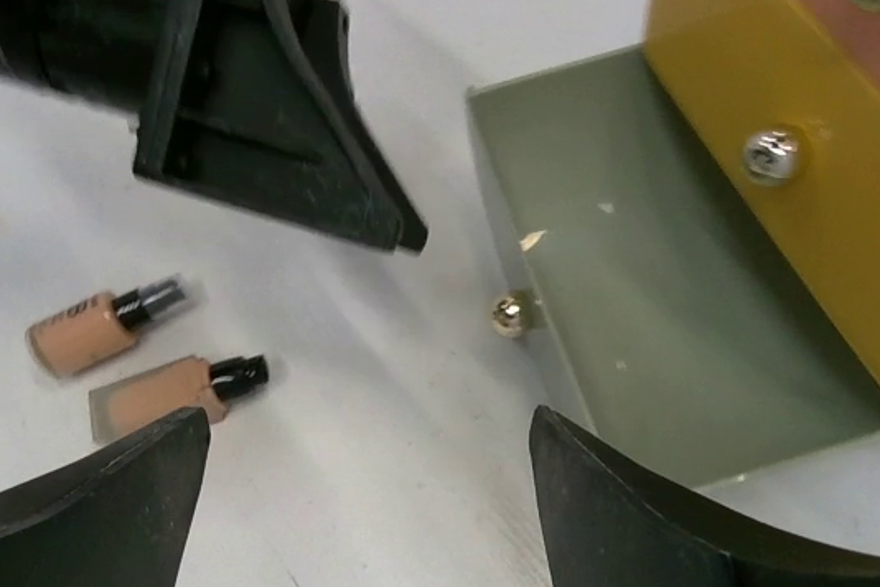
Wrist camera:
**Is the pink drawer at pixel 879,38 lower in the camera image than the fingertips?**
No.

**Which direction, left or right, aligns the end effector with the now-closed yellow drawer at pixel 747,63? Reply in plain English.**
To grasp the now-closed yellow drawer at pixel 747,63, the jaws have to slide right.

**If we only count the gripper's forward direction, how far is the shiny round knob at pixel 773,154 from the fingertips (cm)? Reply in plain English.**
The fingertips would draw level with the shiny round knob at pixel 773,154 after a forward move of 12.3 cm.

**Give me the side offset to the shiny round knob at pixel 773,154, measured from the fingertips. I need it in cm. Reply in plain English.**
The left/right displacement of the shiny round knob at pixel 773,154 relative to the tool tip is 14.3 cm right.

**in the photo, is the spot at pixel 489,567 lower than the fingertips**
Yes.

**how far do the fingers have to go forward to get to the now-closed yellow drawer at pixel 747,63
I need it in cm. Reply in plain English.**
The along-axis distance from the fingertips to the now-closed yellow drawer at pixel 747,63 works out to 16.0 cm.

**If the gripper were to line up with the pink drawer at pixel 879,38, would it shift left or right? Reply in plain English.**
Relative to the end effector, the pink drawer at pixel 879,38 falls on the right.

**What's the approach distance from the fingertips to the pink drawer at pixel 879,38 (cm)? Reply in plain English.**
Along the tool axis, the pink drawer at pixel 879,38 sits beyond the tool tip by 11.3 cm.

